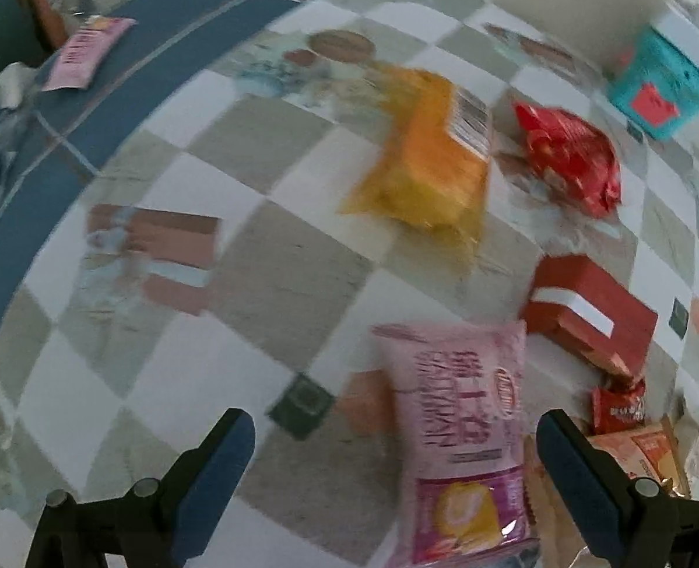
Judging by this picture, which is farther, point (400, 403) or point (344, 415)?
point (344, 415)

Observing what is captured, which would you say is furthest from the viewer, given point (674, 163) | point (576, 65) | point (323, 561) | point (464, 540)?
point (576, 65)

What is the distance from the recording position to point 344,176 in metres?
0.18

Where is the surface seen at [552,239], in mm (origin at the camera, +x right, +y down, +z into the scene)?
(110, -26, 173)

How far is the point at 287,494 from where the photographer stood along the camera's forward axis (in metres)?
0.13

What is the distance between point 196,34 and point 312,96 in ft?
0.47

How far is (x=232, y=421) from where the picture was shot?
0.10 meters

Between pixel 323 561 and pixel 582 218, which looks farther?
pixel 582 218

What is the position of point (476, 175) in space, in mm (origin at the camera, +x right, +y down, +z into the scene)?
(53, -48, 142)

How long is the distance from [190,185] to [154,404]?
110mm

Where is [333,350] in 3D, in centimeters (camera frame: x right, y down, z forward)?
(-0.7, 2.8, 14.9)

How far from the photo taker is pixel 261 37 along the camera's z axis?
0.719 feet

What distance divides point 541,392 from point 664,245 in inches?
6.20

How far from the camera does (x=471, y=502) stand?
0.10 metres

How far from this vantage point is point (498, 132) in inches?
7.71

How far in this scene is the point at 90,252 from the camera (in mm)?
159

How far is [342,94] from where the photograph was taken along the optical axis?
19.8cm

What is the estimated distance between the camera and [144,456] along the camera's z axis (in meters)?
0.13

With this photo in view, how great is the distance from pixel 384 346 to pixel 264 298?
6.0 cm

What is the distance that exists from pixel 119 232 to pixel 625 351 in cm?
26.3

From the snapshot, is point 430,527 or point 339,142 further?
point 339,142

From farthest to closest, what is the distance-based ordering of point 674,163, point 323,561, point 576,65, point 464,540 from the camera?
1. point 576,65
2. point 674,163
3. point 323,561
4. point 464,540

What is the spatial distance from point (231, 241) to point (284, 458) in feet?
0.33
